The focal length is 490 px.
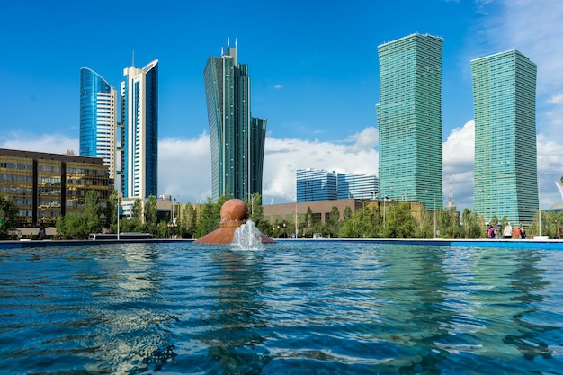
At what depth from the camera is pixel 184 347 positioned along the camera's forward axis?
5.84 meters

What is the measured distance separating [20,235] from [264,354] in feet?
232

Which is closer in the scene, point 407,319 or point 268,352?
point 268,352

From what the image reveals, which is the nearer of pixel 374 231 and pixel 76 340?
pixel 76 340

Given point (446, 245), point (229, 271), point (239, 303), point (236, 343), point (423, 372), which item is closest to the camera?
point (423, 372)

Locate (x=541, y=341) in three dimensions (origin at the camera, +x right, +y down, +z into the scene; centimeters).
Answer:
(327, 193, 618)

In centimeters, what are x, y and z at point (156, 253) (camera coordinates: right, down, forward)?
(-698, 368, 2761)

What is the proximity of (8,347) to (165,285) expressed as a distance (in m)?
5.89

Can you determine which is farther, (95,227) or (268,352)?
(95,227)

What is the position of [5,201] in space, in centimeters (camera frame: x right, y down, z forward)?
(-3466, 181, 6194)

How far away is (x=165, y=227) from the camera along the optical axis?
78.9m

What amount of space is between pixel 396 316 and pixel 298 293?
9.93 ft

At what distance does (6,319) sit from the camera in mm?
7477

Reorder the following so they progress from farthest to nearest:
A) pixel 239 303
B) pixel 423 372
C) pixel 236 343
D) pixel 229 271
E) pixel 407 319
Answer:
pixel 229 271, pixel 239 303, pixel 407 319, pixel 236 343, pixel 423 372

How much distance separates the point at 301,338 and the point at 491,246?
32.3m

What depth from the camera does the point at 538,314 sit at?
7.95m

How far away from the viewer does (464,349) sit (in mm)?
5770

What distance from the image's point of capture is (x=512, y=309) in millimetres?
8352

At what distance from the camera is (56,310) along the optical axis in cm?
827

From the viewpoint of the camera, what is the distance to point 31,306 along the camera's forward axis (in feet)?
28.5

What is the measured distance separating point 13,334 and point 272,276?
7.98 meters

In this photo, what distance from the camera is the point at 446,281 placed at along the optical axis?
12438mm

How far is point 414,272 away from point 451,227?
189 ft
